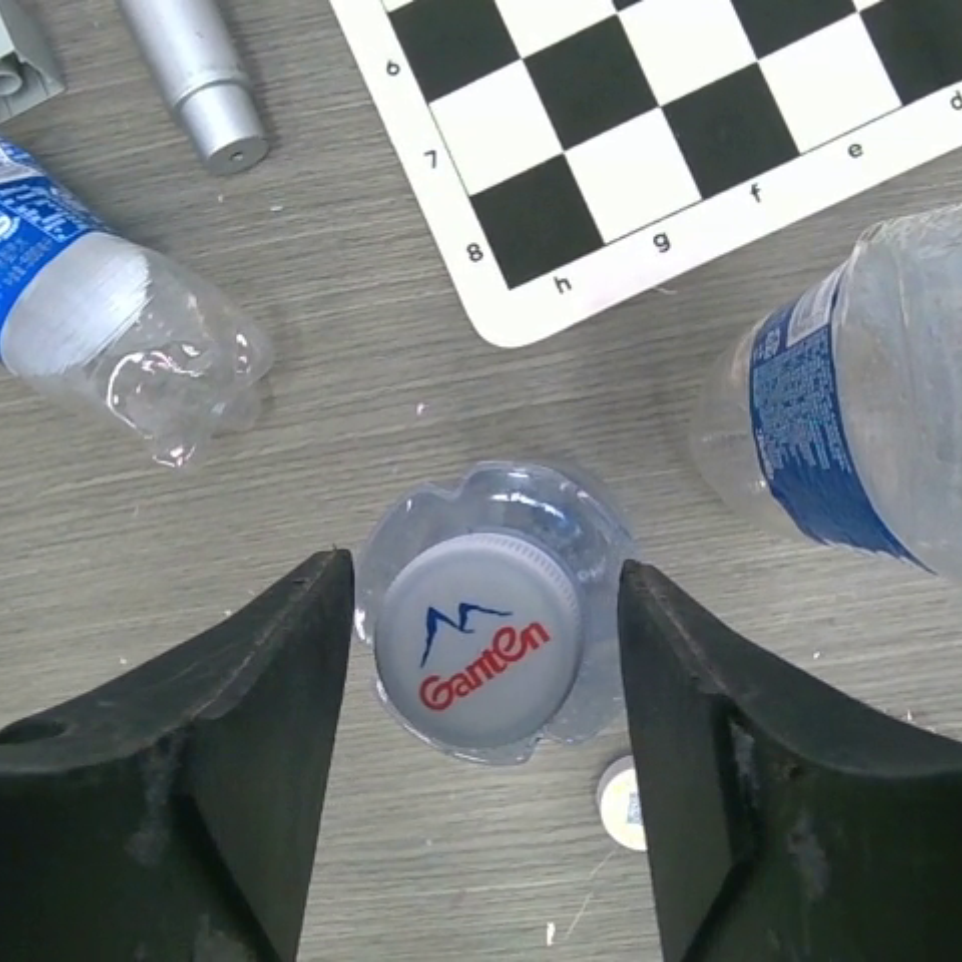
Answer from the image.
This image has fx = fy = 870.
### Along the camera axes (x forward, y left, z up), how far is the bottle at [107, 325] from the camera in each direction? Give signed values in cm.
(26.3, 11.9, 4.8)

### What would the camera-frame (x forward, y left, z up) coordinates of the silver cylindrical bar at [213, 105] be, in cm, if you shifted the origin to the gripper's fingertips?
(14.3, 9.3, 14.5)

